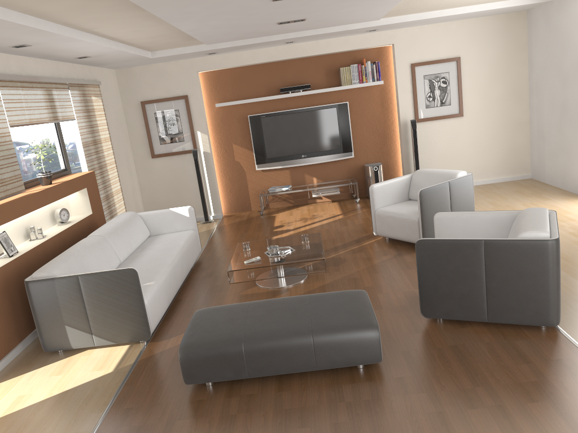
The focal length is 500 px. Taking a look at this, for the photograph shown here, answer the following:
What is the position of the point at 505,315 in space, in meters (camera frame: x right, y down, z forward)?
(1.48, 0.68, 3.43)

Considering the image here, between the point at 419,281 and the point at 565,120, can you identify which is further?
the point at 565,120

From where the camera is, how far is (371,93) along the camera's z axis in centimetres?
790

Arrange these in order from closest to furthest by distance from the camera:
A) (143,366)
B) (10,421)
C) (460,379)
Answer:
(460,379)
(10,421)
(143,366)

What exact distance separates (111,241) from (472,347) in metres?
3.47

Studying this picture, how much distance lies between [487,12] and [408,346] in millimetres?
5394

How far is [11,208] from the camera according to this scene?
14.2ft

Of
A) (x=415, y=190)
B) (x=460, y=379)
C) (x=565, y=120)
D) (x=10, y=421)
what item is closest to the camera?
(x=460, y=379)

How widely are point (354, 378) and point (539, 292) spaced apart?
1343 mm

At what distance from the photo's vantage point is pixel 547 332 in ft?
11.0

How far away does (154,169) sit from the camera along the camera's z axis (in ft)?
26.1

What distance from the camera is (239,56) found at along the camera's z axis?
7546 mm

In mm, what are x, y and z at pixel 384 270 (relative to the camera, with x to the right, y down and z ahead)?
(927, 526, 4881)

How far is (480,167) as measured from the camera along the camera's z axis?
7901mm

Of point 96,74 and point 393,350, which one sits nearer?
point 393,350

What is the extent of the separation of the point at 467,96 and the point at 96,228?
5.65m

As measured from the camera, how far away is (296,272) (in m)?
4.64

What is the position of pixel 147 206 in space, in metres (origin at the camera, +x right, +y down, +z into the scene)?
(-2.30, -0.17, 8.11)

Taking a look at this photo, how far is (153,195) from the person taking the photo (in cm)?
806

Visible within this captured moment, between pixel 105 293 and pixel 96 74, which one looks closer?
pixel 105 293

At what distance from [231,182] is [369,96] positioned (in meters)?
2.62

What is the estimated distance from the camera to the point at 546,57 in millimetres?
6964

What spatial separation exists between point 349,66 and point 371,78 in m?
0.41
